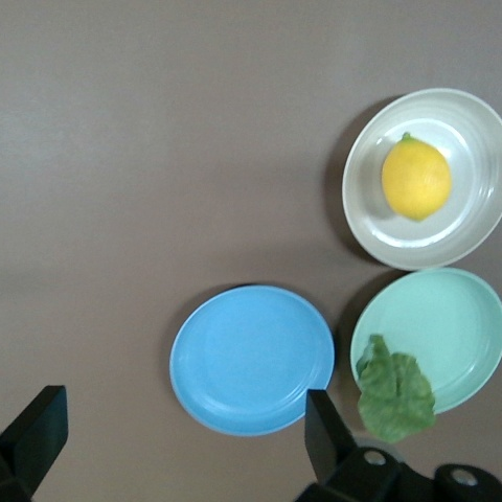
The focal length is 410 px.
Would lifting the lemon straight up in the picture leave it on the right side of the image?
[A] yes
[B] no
[A]
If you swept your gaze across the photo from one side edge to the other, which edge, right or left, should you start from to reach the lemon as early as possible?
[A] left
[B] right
[B]
